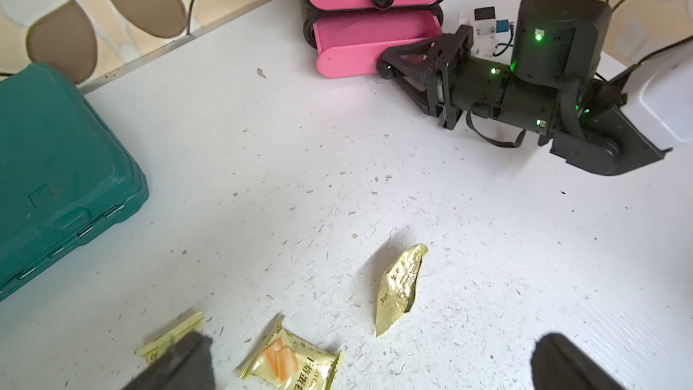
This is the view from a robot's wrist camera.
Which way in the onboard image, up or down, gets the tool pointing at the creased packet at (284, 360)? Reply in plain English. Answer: Go down.
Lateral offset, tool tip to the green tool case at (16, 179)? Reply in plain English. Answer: 31.8 cm to the left.
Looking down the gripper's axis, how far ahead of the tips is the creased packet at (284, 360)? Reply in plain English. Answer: The creased packet at (284, 360): 11.9 cm.
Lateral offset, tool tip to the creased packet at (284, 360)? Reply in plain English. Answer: About 7.6 cm to the left, I think.
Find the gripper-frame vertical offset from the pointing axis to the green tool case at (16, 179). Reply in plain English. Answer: You'd move 6.2 cm down.
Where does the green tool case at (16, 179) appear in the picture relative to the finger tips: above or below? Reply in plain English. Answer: The green tool case at (16, 179) appears above the finger tips in the picture.
